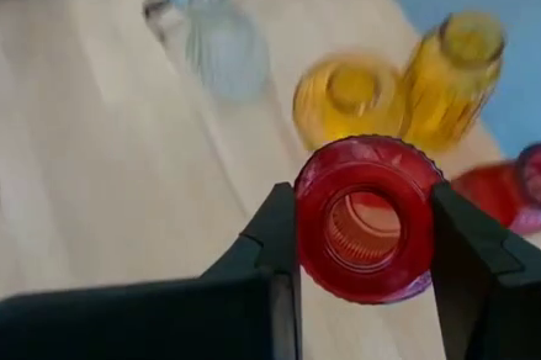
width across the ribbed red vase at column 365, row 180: 2.8 cm.
